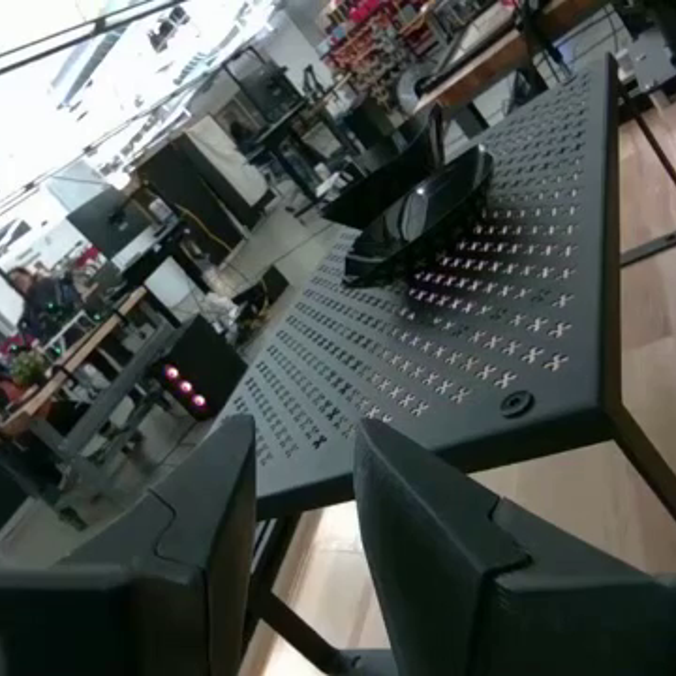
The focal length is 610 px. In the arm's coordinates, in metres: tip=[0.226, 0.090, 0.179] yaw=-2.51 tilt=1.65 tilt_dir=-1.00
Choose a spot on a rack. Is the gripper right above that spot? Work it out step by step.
Rack: at (479, 282)
Going straight down, the gripper lands: below the picture
Offset right in the picture ≈ 0.066 m
Offset up in the picture ≈ 0.153 m
Picture right, in the arm's axes = (cos(yaw), sin(yaw)) = (cos(-2.51), sin(-2.51)) = (-0.807, -0.590)
Picture up, in the arm's axes = (-sin(yaw), cos(yaw)) = (0.590, -0.807)
Move = offset right × picture right + offset up × picture up = 0.066 × (-0.807, -0.590) + 0.153 × (0.590, -0.807) = (0.037, -0.162) m
New position = tip + move = (0.226, 0.090) + (0.037, -0.162) = (0.263, -0.072) m
Length of the move = √(0.037² + (-0.162)²) = 0.166 m
Lined up (within 0.02 m)? 0.166 ≥ 0.02, so no
